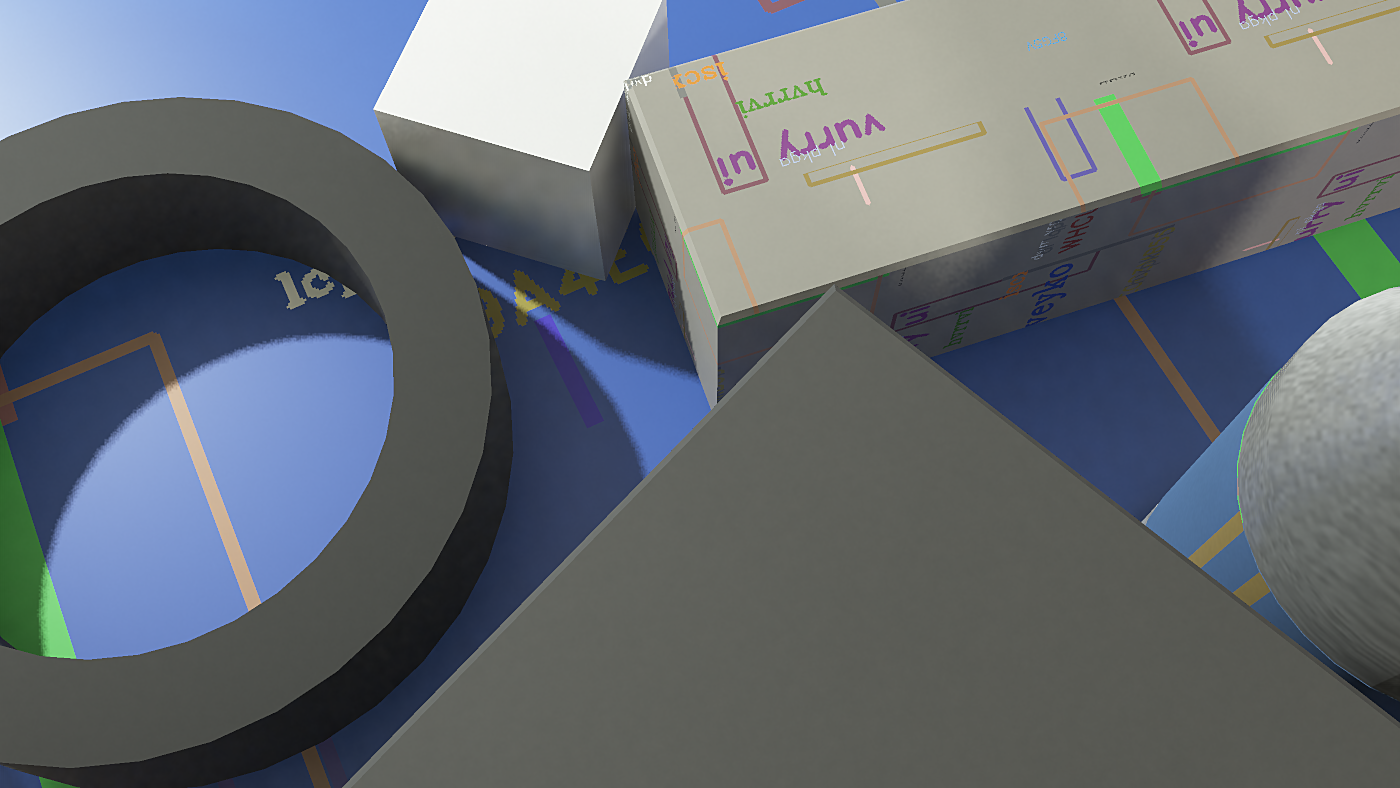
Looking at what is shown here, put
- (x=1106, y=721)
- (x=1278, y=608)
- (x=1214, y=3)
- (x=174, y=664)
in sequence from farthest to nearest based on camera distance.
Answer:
1. (x=1214, y=3)
2. (x=174, y=664)
3. (x=1278, y=608)
4. (x=1106, y=721)

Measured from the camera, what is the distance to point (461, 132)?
0.207 meters

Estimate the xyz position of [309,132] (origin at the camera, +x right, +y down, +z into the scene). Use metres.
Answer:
(-0.061, -0.041, 0.220)

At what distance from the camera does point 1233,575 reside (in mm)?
162

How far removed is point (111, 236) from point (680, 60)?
102 mm

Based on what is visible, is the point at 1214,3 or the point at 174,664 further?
the point at 1214,3

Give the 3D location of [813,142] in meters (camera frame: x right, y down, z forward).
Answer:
(0.016, -0.036, 0.202)

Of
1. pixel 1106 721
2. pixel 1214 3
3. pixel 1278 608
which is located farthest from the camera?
pixel 1214 3

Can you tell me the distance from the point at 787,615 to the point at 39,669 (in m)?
0.116

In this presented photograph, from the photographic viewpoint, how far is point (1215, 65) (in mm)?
206

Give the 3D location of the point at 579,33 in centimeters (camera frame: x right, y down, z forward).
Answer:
(-1.8, -5.5, 21.4)

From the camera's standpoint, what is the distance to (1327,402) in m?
0.146

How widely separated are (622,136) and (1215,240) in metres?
0.096

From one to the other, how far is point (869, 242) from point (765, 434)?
0.071m

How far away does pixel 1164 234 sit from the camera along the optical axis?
215 millimetres

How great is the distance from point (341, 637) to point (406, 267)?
0.185ft

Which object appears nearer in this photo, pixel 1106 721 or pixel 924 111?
pixel 1106 721

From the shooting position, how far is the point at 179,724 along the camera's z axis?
184 mm

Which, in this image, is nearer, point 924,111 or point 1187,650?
point 1187,650

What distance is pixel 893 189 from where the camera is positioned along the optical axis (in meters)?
0.198

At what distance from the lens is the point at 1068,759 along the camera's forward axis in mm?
119

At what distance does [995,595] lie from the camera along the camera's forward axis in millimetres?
125

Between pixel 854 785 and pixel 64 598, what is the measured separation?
0.483ft
